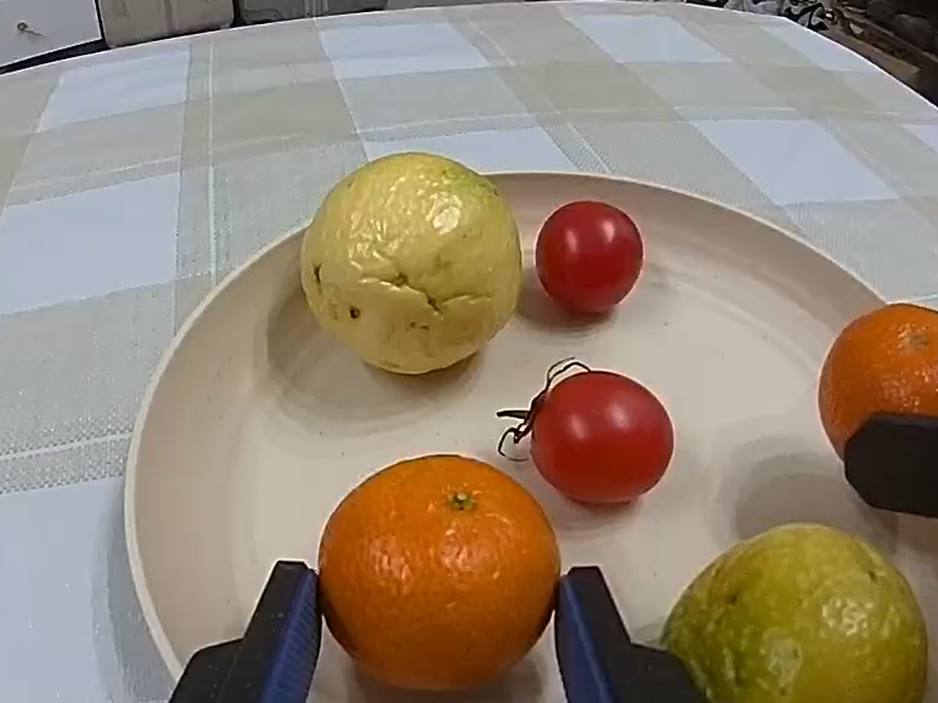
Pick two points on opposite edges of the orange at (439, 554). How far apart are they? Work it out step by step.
Actual span ≈ 4.2 cm
Edges: (439, 455), (439, 690)
Apparent span = 690 - 455 = 235 px
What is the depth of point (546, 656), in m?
0.155
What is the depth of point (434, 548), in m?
0.120
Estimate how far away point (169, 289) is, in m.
0.252
